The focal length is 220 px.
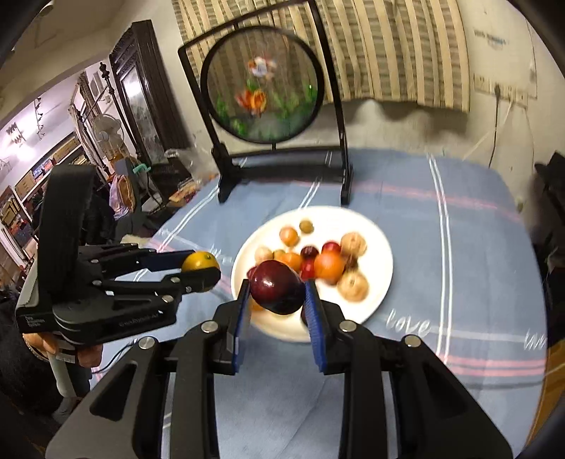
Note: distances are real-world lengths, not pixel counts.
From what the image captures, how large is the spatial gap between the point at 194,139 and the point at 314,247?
157.8 cm

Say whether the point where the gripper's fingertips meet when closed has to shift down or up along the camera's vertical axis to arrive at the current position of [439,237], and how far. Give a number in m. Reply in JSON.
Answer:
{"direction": "up", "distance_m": 0.025}

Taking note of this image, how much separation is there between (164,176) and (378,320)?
1.812 m

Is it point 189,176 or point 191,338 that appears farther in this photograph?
point 189,176

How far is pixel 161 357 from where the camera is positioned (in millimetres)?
63

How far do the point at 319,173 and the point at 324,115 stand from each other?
26.77 inches

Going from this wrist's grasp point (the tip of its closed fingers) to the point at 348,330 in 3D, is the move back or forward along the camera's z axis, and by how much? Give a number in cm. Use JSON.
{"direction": "back", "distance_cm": 5.5}

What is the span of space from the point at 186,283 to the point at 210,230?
367mm

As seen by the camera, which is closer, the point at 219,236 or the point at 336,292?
the point at 336,292

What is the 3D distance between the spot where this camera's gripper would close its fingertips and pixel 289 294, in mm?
24

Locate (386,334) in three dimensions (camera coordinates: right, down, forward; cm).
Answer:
(14.1, 13.8, 23.8)

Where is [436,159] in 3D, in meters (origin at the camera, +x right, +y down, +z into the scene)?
(0.427, -0.194, 0.454)

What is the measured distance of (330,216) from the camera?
399 millimetres

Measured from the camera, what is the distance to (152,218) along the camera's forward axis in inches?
75.04

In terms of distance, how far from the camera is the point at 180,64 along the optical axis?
3.452ft

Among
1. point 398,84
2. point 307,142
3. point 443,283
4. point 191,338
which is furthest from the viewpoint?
point 307,142

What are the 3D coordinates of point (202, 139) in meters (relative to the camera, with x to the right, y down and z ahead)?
(-0.591, -0.699, 1.490)

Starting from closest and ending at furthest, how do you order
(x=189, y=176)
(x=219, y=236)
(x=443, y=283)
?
1. (x=443, y=283)
2. (x=219, y=236)
3. (x=189, y=176)

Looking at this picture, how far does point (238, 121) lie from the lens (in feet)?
1.572

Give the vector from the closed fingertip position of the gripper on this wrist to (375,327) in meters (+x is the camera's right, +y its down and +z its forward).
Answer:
(0.128, 0.094, 0.123)

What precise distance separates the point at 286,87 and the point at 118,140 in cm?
214.7

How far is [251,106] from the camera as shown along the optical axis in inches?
17.34

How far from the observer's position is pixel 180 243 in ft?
1.623

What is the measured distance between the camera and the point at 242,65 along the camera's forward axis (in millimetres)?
367

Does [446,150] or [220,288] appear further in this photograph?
[446,150]

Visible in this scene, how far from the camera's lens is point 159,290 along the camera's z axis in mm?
128

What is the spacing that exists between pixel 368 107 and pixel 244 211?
82.5 cm
